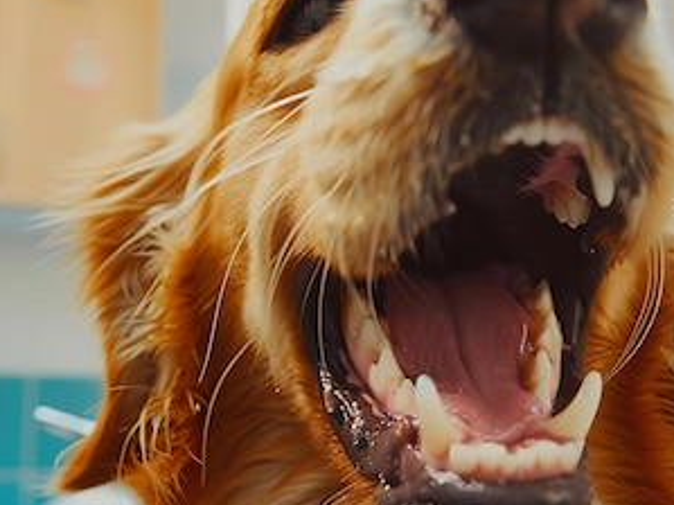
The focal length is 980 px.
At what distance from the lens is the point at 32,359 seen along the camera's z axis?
8.13 feet

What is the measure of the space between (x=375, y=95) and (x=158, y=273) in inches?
15.7

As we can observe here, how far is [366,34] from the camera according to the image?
0.62 metres

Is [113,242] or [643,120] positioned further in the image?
[113,242]

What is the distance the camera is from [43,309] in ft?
8.24

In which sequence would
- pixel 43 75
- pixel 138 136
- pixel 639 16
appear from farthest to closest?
pixel 43 75 → pixel 138 136 → pixel 639 16

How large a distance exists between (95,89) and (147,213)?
4.66 feet

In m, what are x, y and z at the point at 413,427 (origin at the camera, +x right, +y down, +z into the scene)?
(0.05, 0.11, 0.64)

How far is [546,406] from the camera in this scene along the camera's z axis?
662mm

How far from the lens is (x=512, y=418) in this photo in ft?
2.12

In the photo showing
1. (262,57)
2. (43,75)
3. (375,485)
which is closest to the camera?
(375,485)

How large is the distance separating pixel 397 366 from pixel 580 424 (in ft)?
0.51

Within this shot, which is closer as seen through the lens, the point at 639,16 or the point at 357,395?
the point at 639,16

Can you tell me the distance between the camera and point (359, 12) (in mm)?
651

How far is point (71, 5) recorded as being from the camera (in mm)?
2320

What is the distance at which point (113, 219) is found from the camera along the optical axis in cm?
98

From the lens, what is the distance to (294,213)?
2.45ft

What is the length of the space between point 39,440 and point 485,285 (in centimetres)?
193

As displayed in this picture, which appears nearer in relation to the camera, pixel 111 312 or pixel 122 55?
pixel 111 312

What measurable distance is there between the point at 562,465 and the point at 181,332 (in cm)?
40

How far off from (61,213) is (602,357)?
0.54 metres

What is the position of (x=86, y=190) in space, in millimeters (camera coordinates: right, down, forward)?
(-247, -62, 1004)

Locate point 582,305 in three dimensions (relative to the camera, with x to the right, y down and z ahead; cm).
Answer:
(19, 4, 72)
